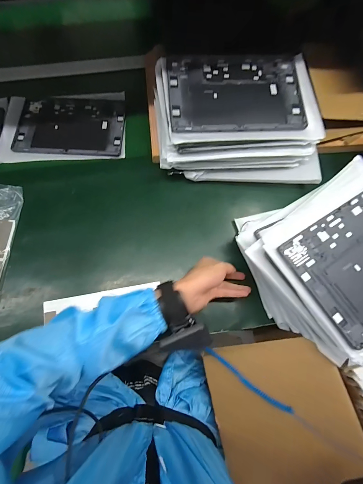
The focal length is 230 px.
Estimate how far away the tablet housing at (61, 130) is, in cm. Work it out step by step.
Opposite edges: (16, 125), (124, 130)
True span ≈ 26.2 cm
Apparent span = √((124 − 16)² + (130 − 125)²) = 108 px
Depth = focal length × true span ÷ apparent span = 230 × 26.2 ÷ 108 = 55.8 cm
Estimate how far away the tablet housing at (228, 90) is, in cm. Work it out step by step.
Opposite edges: (167, 94), (301, 95)
True span ≈ 25.7 cm
Apparent span = √((301 − 167)² + (95 − 94)²) = 134 px
Depth = focal length × true span ÷ apparent span = 230 × 25.7 ÷ 134 = 44.1 cm
